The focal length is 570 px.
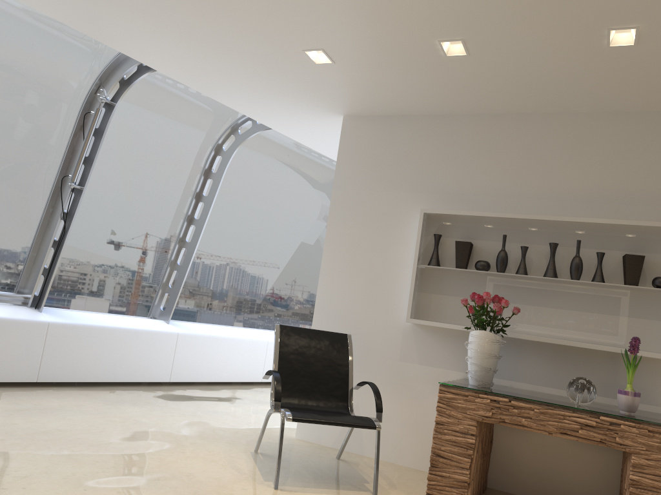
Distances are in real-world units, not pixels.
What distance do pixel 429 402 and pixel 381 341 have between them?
0.62 meters

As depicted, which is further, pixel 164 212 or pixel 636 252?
pixel 164 212

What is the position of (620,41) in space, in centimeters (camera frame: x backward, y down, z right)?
(-335, -121, 169)

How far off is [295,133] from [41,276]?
9.69 feet

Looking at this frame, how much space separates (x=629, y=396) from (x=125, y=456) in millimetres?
3166

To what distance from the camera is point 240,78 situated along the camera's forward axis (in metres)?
4.73

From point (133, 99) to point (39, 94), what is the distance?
886 mm

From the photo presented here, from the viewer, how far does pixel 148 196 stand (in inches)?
254

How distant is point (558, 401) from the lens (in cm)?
364

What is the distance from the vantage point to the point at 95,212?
6048mm

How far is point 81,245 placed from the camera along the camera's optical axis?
6045 millimetres

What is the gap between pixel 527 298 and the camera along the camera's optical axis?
4179mm

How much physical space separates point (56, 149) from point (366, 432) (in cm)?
394

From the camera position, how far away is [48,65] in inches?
204

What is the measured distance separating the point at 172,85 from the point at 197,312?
3.02m

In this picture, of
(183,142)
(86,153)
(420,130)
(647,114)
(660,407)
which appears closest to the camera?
(660,407)

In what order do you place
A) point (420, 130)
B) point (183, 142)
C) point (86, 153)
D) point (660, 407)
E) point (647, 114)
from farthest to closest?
point (183, 142) > point (86, 153) > point (420, 130) > point (647, 114) > point (660, 407)

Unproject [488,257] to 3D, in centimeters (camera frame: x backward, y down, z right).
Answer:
(-434, 8, 120)

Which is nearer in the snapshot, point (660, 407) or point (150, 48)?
point (660, 407)

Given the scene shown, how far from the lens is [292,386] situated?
13.8 ft

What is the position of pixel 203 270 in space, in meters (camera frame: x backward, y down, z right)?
(-7.36, 0.29, -1.63)

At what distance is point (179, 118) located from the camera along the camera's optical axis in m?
6.30

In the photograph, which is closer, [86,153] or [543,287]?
[543,287]
